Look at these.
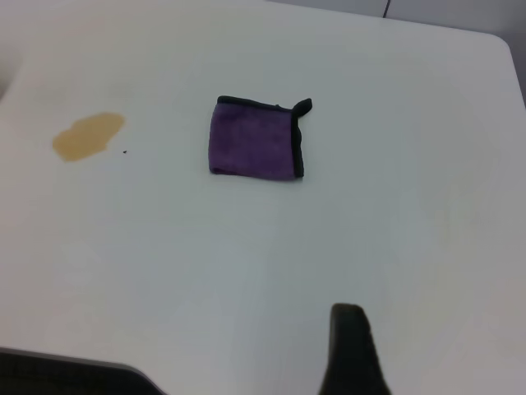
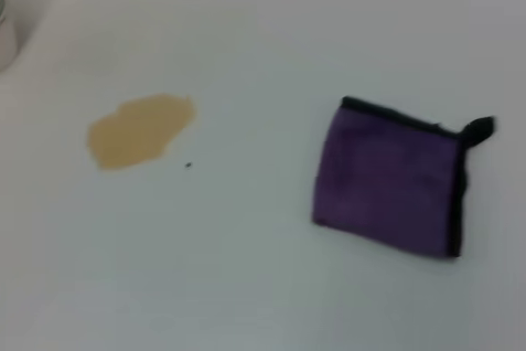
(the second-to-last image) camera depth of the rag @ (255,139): 0.607 m
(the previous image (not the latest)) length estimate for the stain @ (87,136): 0.090 m
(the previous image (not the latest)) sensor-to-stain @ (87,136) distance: 0.605 m
